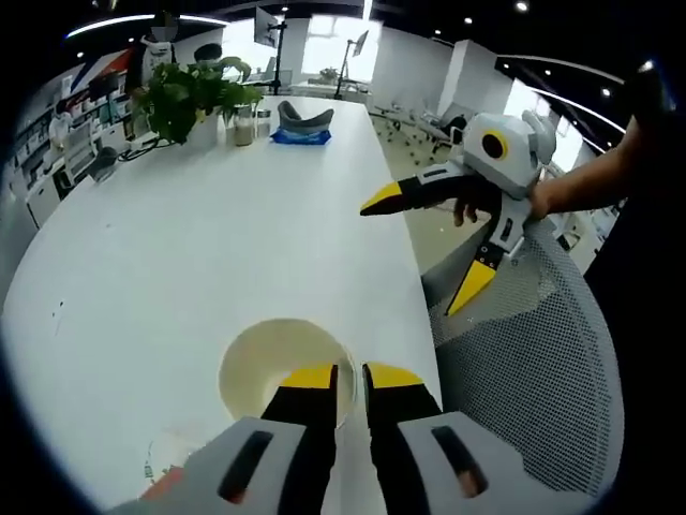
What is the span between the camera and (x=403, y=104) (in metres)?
4.107

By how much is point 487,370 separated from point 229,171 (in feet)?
1.931

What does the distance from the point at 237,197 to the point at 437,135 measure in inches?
119.30

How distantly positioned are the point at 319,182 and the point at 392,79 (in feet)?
16.551

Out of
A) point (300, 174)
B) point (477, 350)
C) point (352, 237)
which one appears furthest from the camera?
point (300, 174)

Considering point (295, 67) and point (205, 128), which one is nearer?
point (205, 128)

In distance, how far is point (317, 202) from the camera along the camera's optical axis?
402 mm

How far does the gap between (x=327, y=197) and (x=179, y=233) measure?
0.274 m

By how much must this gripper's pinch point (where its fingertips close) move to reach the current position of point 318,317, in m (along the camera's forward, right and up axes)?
(0.124, -0.031, -0.017)

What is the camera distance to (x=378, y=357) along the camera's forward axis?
0.738ft

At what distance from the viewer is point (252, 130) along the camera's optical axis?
1.842 feet

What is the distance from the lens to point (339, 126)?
2.690ft

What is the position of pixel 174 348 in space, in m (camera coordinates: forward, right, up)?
(0.179, -0.190, -0.099)

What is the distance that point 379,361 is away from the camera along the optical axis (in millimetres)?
223

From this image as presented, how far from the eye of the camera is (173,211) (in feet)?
1.063

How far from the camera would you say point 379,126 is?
4.000 meters

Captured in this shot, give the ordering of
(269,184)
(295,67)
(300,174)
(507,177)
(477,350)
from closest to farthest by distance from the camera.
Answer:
(507,177), (477,350), (269,184), (300,174), (295,67)

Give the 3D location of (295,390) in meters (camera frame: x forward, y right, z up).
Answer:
(0.081, -0.022, -0.055)

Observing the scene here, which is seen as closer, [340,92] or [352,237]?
[352,237]

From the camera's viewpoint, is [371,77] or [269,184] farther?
[371,77]

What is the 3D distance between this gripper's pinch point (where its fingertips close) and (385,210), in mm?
153

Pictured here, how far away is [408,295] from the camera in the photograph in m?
0.292

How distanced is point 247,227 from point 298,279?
128 mm

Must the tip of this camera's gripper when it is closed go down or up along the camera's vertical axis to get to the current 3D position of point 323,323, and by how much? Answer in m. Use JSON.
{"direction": "down", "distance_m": 0.023}

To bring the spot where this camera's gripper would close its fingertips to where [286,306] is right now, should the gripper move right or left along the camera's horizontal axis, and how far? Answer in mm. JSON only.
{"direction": "left", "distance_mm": 68}

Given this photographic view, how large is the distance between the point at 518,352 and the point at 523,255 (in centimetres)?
10.8

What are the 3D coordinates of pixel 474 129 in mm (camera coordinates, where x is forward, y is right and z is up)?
(159, 115, 116)
